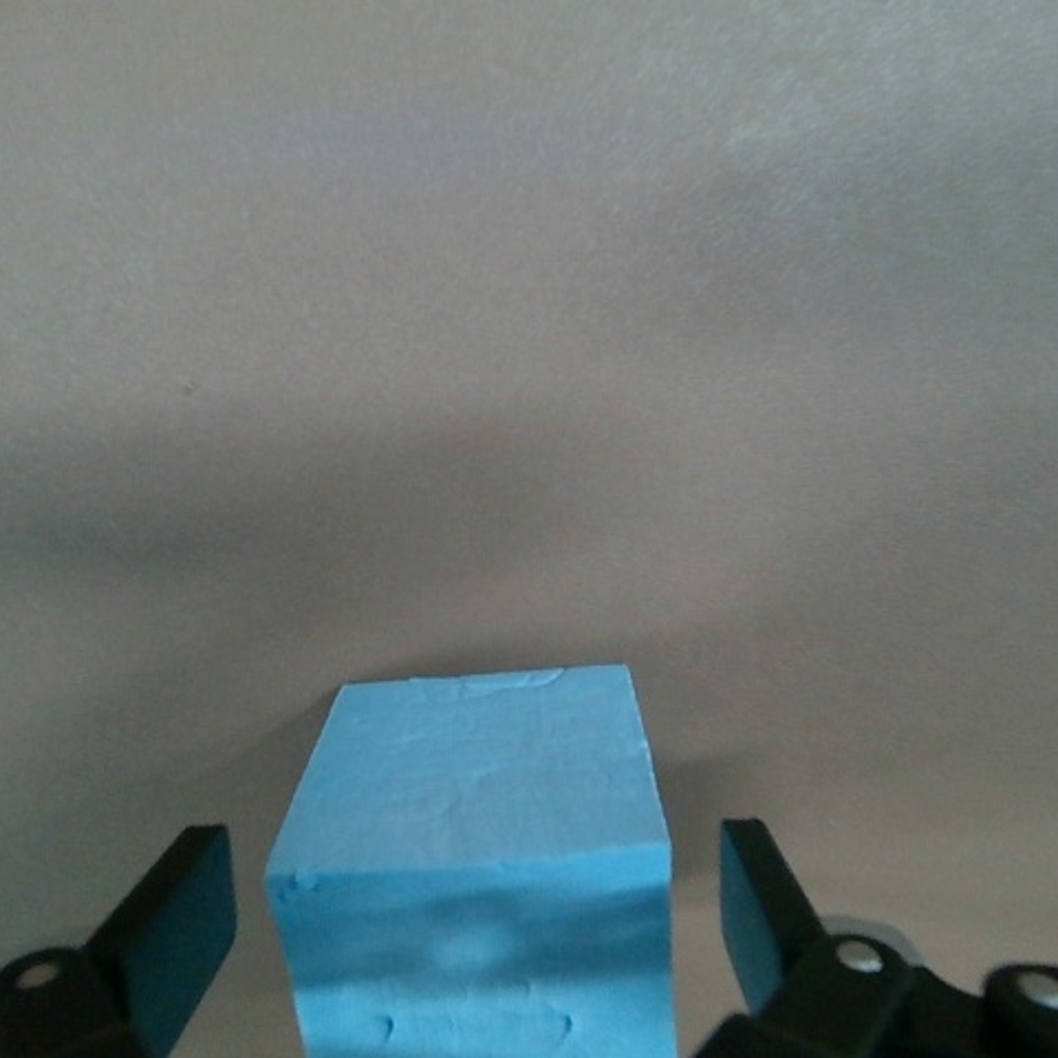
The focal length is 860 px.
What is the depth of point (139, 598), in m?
0.172
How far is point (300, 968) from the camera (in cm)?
12.5
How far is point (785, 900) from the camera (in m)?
0.121
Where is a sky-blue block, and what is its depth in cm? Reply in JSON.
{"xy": [468, 880], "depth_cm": 12.1}
